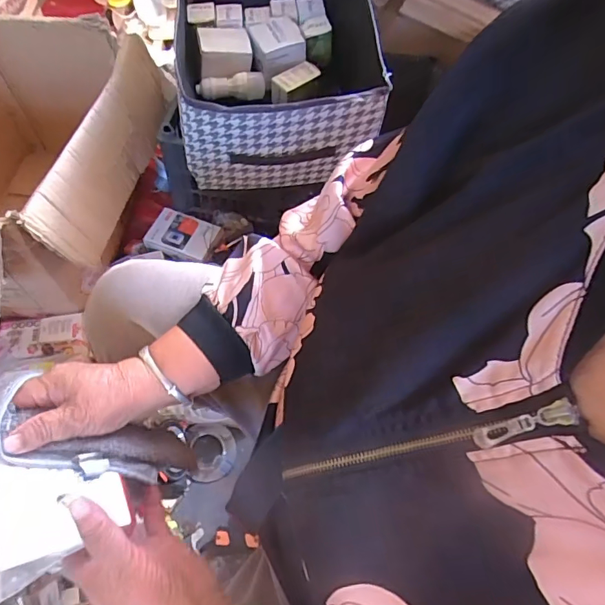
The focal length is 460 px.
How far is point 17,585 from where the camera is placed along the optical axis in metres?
0.285

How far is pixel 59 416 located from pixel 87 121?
532 mm

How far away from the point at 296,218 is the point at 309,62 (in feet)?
1.900

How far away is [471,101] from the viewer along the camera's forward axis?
0.763 feet

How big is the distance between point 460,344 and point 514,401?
32 millimetres

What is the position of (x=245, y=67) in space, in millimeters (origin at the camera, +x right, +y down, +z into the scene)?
(-108, -442, 836)

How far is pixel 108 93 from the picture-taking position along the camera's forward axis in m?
0.730

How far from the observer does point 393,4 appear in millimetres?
830

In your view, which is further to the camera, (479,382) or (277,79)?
(277,79)

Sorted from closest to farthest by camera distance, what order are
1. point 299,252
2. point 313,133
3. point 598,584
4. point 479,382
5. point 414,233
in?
point 598,584 < point 479,382 < point 414,233 < point 299,252 < point 313,133

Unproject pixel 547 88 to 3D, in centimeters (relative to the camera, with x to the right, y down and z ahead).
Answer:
(10.8, -9.6, 21.6)

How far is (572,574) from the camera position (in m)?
0.174

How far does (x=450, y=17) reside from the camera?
2.767 ft

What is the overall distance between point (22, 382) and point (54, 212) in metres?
0.382

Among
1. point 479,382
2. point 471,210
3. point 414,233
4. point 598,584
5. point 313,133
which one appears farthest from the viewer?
point 313,133

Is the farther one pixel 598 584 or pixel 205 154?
pixel 205 154

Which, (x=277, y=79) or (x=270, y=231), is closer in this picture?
(x=277, y=79)

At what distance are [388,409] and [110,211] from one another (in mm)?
654

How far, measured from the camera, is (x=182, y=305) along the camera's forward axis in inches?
17.18

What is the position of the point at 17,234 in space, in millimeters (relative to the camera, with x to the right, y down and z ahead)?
(-411, -98, 614)

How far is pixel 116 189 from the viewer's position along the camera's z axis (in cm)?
74.7

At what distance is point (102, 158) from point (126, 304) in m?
0.400

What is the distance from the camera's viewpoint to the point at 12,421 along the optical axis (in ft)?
1.066
